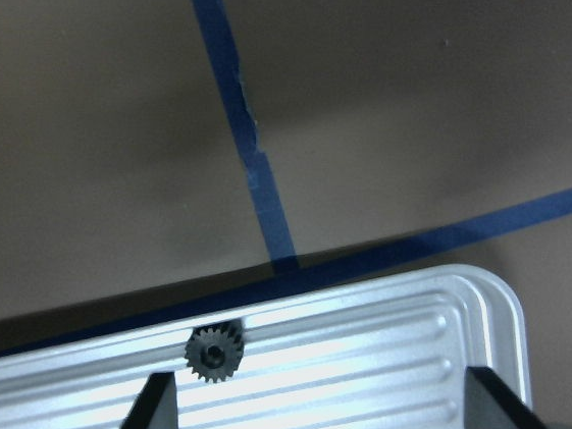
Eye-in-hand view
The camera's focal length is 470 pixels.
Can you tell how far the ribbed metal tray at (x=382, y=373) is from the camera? 197 mm
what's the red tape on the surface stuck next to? the tape is actually blue, not red, and part of it runs alongside the ribbed tray.
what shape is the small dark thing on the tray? it's round with toothed edges, like a little gear.
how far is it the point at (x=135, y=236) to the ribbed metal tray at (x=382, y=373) 114 mm
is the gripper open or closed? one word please open
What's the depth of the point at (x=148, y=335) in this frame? 184 mm
